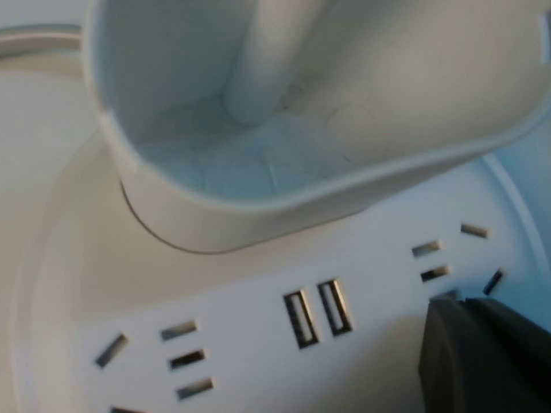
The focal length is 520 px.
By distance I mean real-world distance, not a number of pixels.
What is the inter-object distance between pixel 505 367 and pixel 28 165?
114mm

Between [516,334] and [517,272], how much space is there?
0.130 feet

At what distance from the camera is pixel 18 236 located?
0.408 ft

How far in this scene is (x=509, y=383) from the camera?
91 mm

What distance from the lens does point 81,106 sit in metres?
0.131

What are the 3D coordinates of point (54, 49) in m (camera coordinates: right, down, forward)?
(-0.056, -0.040, 0.132)

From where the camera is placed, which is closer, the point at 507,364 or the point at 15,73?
the point at 507,364

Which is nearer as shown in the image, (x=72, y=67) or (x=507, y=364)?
(x=507, y=364)

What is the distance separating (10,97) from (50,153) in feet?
0.058

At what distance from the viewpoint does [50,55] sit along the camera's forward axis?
0.132m

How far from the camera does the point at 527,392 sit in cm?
8.9

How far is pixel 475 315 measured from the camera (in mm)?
109

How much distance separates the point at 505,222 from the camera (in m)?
0.137

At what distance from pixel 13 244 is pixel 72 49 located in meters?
0.051

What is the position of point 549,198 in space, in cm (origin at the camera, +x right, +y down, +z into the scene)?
(8.2, -0.2, 15.7)

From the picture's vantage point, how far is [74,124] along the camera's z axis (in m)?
0.130

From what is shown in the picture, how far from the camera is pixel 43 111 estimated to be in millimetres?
130

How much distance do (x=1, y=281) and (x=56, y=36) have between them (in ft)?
0.205

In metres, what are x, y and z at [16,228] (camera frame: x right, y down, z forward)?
(-0.063, 0.005, 0.125)
